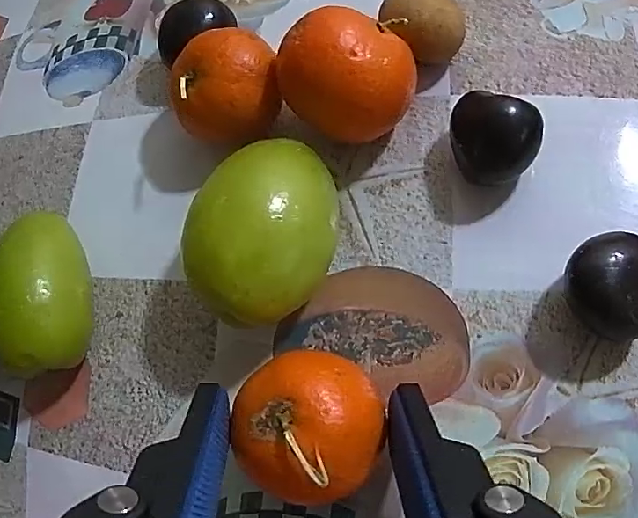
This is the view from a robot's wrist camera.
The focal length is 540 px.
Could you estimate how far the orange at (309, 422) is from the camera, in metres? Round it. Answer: 0.11 metres
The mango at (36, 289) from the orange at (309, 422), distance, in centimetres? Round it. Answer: 9 centimetres
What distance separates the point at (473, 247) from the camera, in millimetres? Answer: 144 millimetres
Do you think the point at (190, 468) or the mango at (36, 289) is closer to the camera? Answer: the point at (190, 468)
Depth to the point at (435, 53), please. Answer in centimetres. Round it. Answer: 15 centimetres
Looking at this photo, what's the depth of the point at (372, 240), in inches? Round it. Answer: 6 inches
